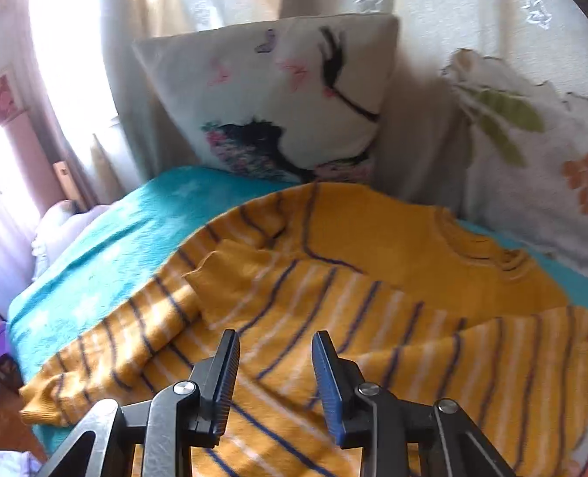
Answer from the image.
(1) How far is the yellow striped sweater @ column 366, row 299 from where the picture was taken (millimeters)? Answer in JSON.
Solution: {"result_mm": 220}
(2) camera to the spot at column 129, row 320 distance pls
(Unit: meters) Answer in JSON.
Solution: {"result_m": 0.236}
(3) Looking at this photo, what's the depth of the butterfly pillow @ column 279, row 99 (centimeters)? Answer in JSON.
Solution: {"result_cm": 27.8}
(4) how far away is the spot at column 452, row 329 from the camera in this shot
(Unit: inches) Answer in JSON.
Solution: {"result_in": 7.2}
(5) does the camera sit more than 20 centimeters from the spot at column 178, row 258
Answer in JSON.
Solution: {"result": true}
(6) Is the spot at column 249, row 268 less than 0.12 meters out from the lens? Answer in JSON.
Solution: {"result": false}
